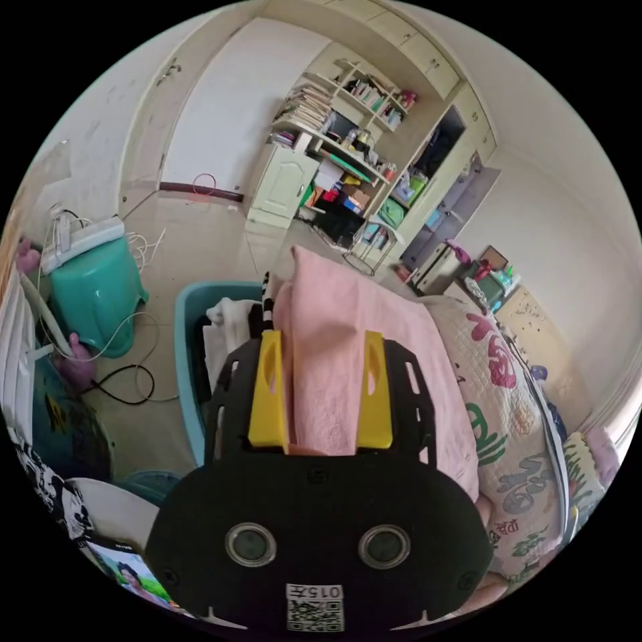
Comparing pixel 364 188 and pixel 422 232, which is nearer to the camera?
pixel 364 188

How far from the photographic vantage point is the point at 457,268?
67.02 inches

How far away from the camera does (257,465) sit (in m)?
0.05

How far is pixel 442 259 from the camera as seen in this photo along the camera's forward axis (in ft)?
5.66

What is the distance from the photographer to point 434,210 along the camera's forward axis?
5.733ft

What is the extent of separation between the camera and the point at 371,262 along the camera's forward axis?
1923 millimetres

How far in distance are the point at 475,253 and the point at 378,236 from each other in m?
1.23

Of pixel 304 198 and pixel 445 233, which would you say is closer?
pixel 304 198

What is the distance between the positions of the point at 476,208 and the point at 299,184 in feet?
7.13

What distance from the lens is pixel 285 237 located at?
1.39m

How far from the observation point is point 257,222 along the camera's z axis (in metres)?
1.36

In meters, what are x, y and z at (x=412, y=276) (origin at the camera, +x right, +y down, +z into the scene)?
(1.048, -0.599, 2.060)

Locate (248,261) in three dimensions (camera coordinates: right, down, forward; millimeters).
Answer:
(-444, -373, 995)

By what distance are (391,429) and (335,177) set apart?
6.102ft

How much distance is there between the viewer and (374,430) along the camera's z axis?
64mm

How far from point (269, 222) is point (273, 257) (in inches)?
20.74

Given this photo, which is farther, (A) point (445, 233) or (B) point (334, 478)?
(A) point (445, 233)
